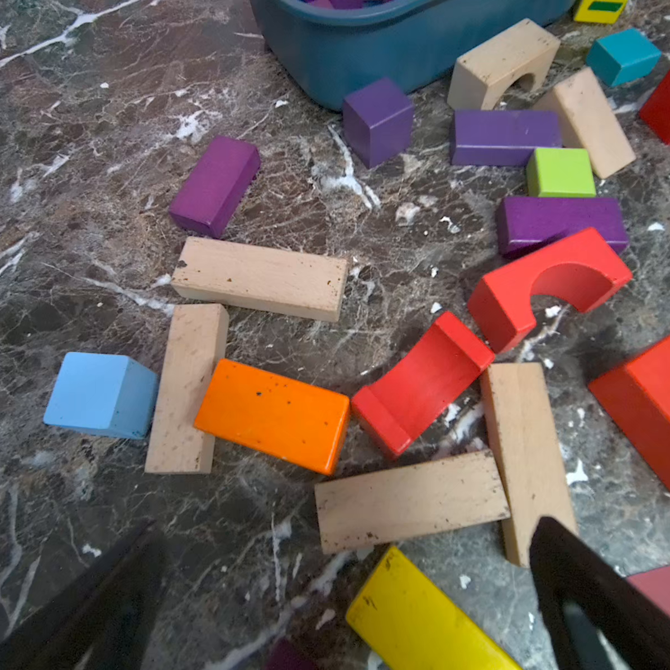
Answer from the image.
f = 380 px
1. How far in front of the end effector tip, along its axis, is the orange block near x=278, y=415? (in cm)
About 5.8 cm, forward only.
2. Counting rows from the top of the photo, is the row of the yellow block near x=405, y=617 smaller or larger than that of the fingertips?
The row number is larger for the yellow block near x=405, y=617.
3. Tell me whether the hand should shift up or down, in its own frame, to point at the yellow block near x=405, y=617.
The gripper should go down.
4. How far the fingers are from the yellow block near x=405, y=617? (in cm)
Roughly 6.7 cm.
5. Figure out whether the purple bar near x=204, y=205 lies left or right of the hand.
Easy: left.
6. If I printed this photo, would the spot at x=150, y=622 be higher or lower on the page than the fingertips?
The spot at x=150, y=622 is lower in the photo.
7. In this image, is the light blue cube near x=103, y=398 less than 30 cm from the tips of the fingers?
Yes.
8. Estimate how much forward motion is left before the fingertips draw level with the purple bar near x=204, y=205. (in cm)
15.6 cm along the approach axis.
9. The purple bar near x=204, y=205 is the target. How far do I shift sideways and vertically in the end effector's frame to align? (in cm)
The gripper should go 8.0 cm to the left and 4.8 cm up.
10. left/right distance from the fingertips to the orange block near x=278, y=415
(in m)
About 0.027 m to the left, I think.
